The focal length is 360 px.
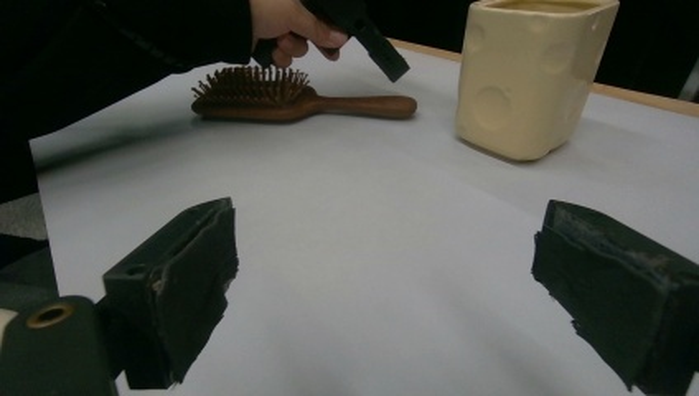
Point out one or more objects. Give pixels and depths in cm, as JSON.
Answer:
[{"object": "wooden hairbrush", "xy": [284, 98], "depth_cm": 36.6}]

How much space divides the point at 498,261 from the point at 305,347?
118mm

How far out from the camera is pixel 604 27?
0.247 metres

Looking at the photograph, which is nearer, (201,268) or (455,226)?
(201,268)

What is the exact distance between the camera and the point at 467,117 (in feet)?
0.977

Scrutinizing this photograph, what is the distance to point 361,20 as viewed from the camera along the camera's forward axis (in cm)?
31.9

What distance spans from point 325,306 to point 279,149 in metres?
0.181

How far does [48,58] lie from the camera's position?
0.256 m

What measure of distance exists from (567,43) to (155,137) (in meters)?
0.365

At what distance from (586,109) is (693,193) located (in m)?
0.147

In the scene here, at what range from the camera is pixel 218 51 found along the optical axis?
1.008 feet

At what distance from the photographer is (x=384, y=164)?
0.981 ft

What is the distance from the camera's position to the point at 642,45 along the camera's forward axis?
4.536ft

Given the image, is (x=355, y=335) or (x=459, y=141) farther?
(x=459, y=141)

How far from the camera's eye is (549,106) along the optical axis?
0.253 metres

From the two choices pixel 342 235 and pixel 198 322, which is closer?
pixel 198 322

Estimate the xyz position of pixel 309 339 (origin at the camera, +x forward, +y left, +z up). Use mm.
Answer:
(173, 19, -69)

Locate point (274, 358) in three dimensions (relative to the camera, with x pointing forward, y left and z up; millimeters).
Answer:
(166, 35, -75)
